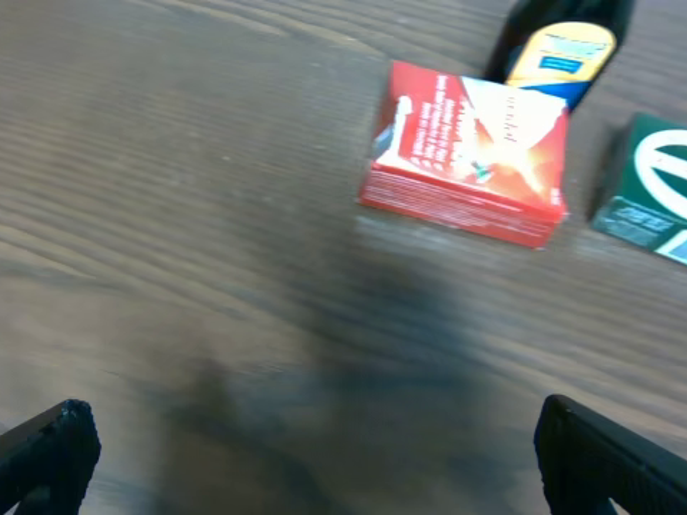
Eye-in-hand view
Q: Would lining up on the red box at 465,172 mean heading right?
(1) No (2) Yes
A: 2
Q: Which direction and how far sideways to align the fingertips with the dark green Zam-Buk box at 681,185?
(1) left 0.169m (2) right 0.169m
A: 2
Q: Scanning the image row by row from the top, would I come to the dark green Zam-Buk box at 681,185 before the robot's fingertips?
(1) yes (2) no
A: 1
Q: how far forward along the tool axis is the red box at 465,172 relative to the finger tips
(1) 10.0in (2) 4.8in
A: 2
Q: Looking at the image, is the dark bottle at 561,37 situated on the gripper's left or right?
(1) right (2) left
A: 1
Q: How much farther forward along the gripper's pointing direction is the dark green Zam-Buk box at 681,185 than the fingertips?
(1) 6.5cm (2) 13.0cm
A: 2
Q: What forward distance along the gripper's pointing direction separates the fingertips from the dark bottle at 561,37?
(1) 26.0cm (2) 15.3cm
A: 2
